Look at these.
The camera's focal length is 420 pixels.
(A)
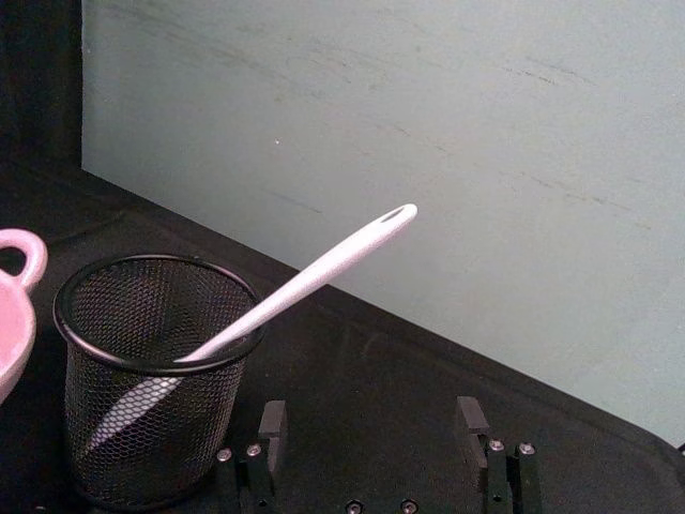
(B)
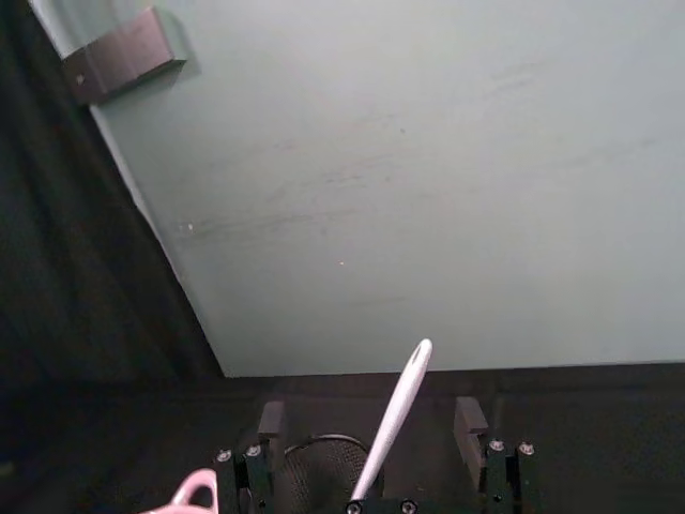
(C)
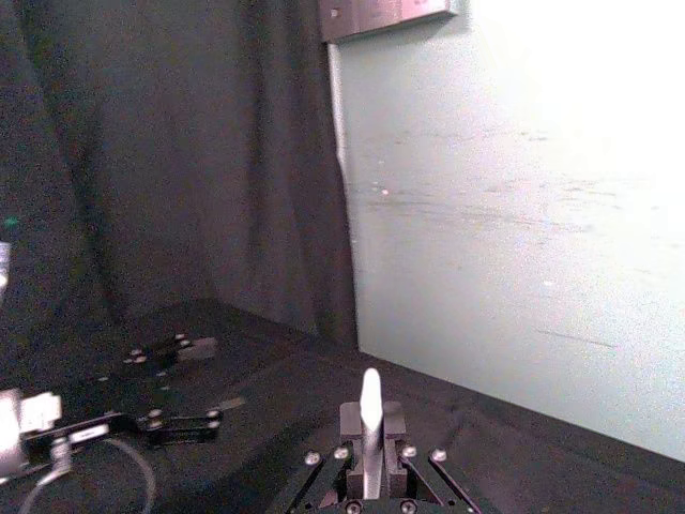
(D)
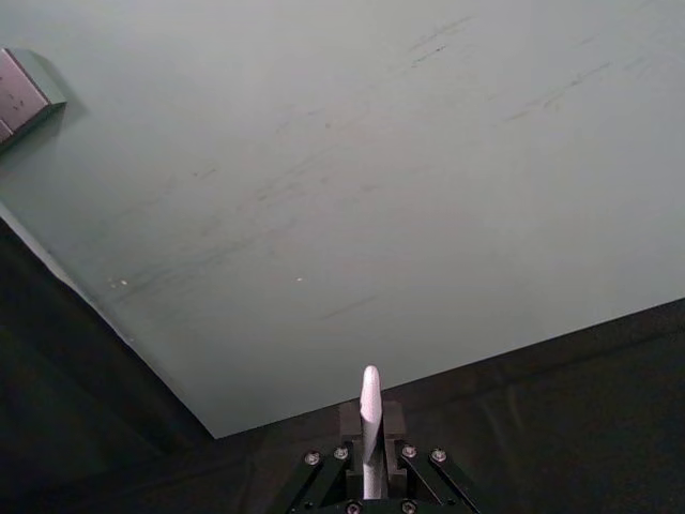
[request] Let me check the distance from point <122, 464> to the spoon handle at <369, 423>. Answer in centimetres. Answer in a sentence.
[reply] Measured in 3D, the distance from point <122, 464> to the spoon handle at <369, 423> is 91.8 cm.
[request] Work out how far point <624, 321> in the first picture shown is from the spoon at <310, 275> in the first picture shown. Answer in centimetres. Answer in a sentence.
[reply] Taking depth into account, point <624, 321> in the first picture shown and the spoon at <310, 275> in the first picture shown are 67.2 cm apart.
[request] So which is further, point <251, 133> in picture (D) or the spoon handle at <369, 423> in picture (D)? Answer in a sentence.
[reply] Of point <251, 133> in picture (D) and the spoon handle at <369, 423> in picture (D), the one farther from the camera is point <251, 133> in picture (D).
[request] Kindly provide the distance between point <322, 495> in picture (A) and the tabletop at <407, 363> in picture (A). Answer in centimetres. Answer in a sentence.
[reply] Between point <322, 495> in picture (A) and the tabletop at <407, 363> in picture (A), the distance is 14.8 cm.
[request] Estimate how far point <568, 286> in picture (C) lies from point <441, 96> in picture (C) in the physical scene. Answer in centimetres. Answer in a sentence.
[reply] The distance of point <441, 96> in picture (C) from point <568, 286> in picture (C) is about 38.5 cm.
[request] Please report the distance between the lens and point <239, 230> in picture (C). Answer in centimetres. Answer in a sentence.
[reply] Along the camera's viewing axis, point <239, 230> in picture (C) is 86.1 cm out.
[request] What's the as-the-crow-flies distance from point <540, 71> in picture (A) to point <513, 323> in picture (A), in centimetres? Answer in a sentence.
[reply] The vector from point <540, 71> in picture (A) to point <513, 323> in picture (A) has a length of 39.7 cm.
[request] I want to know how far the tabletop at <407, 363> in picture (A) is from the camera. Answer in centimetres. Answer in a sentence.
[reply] Seen from the camera, the tabletop at <407, 363> in picture (A) lies at a depth of 37.3 cm.
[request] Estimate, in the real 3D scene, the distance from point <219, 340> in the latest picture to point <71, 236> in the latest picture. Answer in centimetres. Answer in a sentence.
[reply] The distance from point <219, 340> in the latest picture to point <71, 236> in the latest picture is 33.7 cm.
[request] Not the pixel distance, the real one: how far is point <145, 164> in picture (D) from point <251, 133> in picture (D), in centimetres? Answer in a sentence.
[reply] The 3D distance between point <145, 164> in picture (D) and point <251, 133> in picture (D) comes to 19.7 cm.
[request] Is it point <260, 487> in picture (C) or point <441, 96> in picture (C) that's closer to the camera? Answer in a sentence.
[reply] From the camera's viewpoint, the closer of point <260, 487> in picture (C) and point <441, 96> in picture (C) is point <260, 487> in picture (C).
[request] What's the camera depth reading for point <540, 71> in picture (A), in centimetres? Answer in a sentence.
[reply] The z-distance from the camera to point <540, 71> in picture (A) is 57.8 cm.
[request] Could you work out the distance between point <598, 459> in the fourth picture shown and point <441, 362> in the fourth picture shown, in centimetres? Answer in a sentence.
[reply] The 3D distance between point <598, 459> in the fourth picture shown and point <441, 362> in the fourth picture shown comes to 51.7 cm.
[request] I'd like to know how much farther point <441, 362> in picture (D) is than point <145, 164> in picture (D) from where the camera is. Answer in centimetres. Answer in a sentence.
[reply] The depth gap between point <145, 164> in picture (D) and the farther point <441, 362> in picture (D) is 11.3 cm.
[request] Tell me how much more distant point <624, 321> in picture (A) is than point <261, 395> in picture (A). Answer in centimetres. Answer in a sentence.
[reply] Taking point <261, 395> in picture (A) as the reference, point <624, 321> in picture (A) is farther away by 36.0 cm.
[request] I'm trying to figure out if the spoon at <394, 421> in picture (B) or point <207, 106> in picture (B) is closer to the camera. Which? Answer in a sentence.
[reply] Of the spoon at <394, 421> in picture (B) and point <207, 106> in picture (B), nearest the camera position is the spoon at <394, 421> in picture (B).
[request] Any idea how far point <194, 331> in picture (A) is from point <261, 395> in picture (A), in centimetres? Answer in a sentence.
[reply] The distance of point <194, 331> in picture (A) from point <261, 395> in picture (A) is about 8.6 cm.
